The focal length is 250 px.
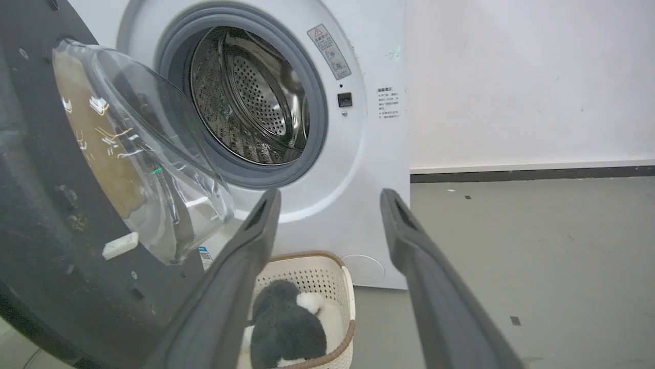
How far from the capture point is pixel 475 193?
891 millimetres

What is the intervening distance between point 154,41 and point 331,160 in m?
0.375

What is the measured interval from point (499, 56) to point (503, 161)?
0.356 metres

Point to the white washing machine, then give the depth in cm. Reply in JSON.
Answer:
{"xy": [368, 153], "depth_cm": 42.5}

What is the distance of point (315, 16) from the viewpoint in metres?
0.349

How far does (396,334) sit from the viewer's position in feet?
1.751

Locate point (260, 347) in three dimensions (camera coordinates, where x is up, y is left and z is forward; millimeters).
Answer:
(-296, 120, 444)

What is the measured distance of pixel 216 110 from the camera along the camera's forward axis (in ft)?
2.577

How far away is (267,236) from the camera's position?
0.294 ft

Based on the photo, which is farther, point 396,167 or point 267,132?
point 267,132

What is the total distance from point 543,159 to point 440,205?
0.392 metres

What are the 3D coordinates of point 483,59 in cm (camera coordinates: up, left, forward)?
(37.3, -47.5, 73.7)

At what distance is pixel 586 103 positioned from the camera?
2.415ft

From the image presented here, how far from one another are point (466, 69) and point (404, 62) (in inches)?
22.23

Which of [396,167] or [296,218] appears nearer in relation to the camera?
[396,167]

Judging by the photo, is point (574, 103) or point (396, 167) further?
point (574, 103)

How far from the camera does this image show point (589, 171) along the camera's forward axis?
2.713 ft

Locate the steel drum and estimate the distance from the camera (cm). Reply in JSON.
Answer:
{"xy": [250, 102], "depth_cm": 86.6}

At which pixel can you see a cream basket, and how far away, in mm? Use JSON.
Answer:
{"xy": [328, 271], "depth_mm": 575}

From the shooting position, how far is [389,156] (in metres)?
0.418
